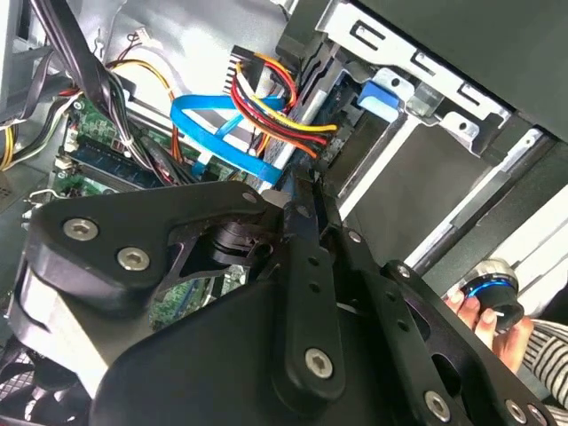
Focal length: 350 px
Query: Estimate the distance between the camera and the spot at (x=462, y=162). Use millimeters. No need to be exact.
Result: 183
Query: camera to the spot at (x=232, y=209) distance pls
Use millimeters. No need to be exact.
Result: 103
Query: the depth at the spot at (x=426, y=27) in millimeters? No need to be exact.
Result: 114
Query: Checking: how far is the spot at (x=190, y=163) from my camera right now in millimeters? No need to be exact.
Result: 275
